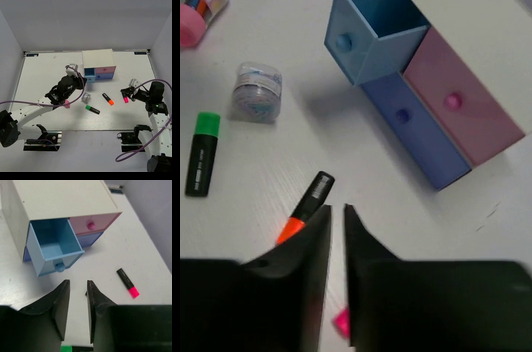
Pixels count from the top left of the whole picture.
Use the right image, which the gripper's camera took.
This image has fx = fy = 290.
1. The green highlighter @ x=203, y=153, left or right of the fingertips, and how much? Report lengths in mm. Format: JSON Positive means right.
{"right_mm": -163}
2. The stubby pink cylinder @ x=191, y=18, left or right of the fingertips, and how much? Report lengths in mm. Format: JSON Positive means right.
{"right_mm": -203}
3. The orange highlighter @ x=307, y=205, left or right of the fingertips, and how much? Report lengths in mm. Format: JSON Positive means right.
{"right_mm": -44}
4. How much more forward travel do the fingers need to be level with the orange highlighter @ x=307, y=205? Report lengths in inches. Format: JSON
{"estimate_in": 4.3}
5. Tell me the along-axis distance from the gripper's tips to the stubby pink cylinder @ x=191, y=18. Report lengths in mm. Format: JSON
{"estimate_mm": 318}
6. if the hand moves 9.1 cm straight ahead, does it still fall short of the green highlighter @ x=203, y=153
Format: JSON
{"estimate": true}
